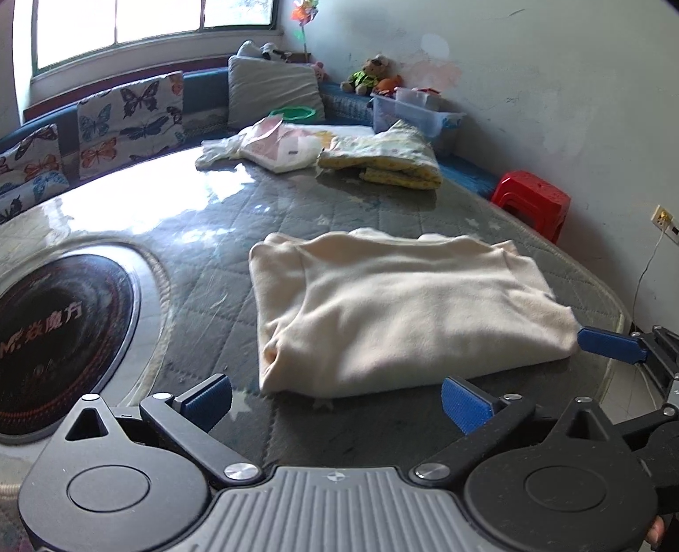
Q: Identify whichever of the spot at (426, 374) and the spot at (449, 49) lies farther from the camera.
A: That would be the spot at (449, 49).
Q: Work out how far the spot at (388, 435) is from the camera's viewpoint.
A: About 18.7 cm.
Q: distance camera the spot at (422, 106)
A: It's about 141.9 cm away.
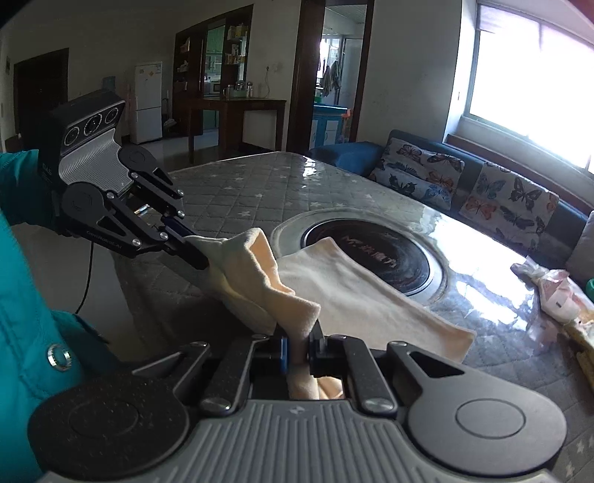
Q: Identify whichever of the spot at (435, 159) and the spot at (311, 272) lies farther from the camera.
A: That would be the spot at (435, 159).
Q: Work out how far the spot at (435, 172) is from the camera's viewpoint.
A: About 170.2 cm.
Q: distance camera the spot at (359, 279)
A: It's about 40.2 cm away.
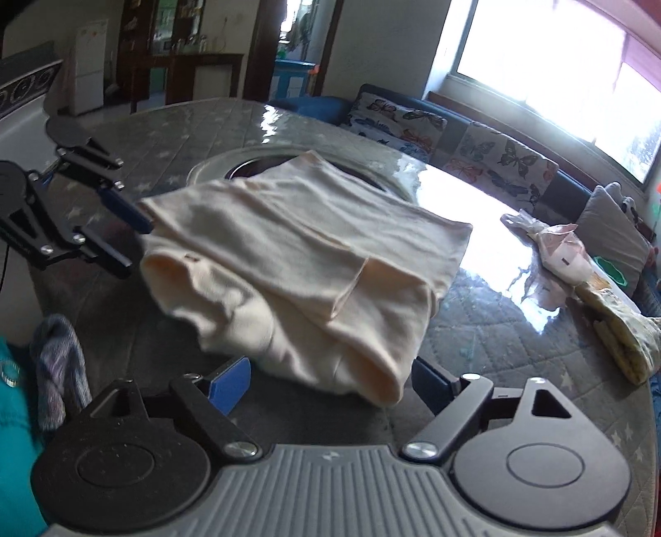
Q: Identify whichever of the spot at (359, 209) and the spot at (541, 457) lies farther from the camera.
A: That would be the spot at (359, 209).
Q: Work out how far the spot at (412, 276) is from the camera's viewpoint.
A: About 24.8 cm.
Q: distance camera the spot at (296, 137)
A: It's about 56.9 cm away.
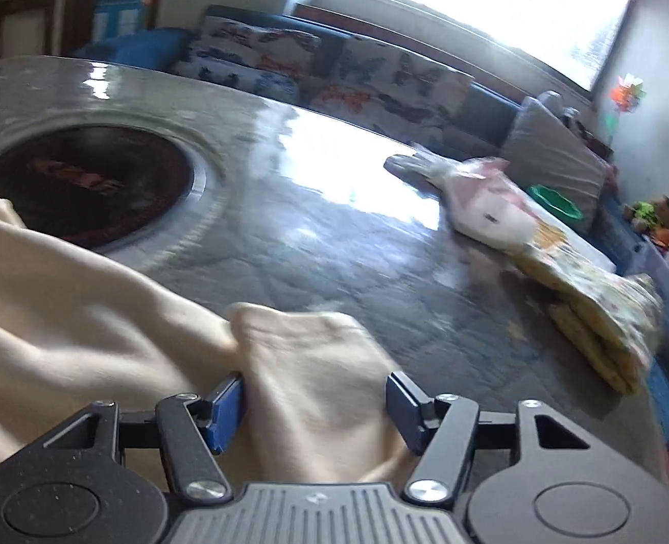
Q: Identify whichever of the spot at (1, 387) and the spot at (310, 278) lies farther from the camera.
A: That would be the spot at (310, 278).
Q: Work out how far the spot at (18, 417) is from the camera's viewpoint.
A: About 10.3 cm.
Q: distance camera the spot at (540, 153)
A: It's about 158.4 cm away.
